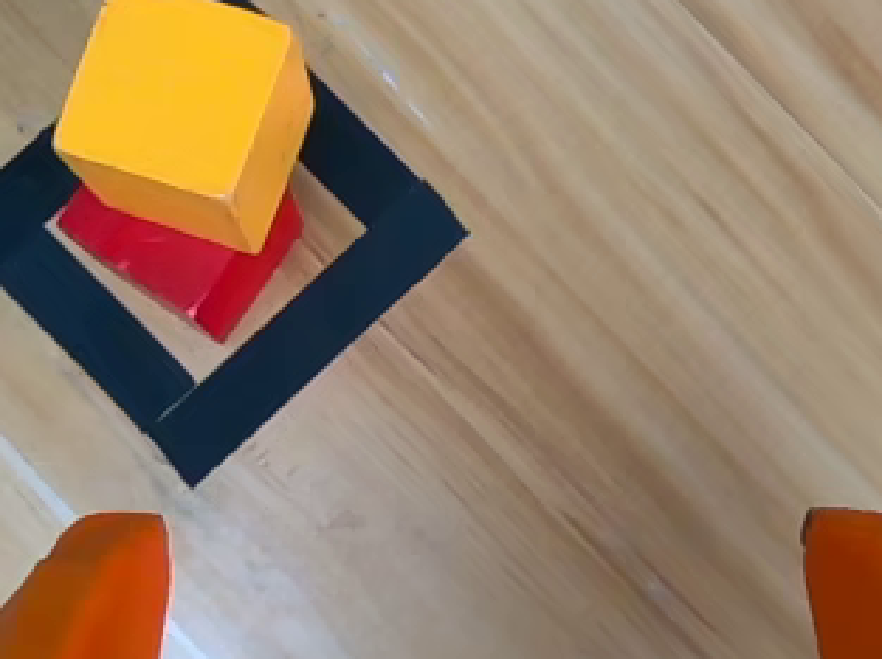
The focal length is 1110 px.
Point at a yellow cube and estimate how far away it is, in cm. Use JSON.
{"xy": [184, 105], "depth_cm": 22.1}
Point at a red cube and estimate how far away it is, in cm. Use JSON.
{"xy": [187, 254], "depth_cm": 26.0}
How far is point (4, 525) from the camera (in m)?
0.297
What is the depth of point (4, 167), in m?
0.302
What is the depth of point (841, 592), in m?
0.137
